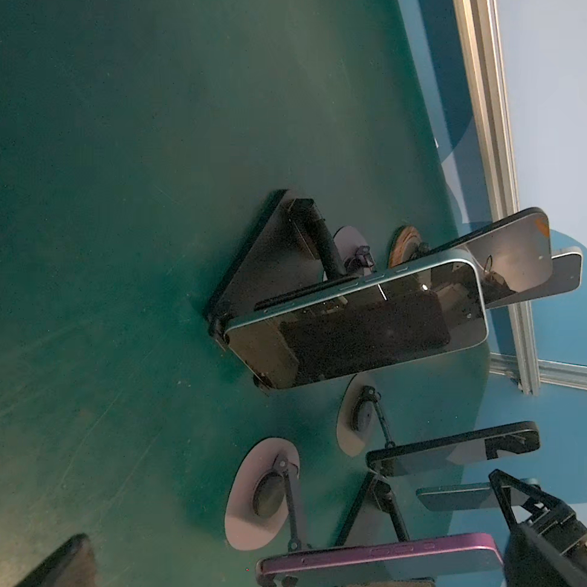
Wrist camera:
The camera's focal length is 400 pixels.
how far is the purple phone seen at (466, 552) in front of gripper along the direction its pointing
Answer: 0.084 metres.
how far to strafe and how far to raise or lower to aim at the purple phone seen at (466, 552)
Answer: Right: 0.095 metres / down: 0.123 metres.
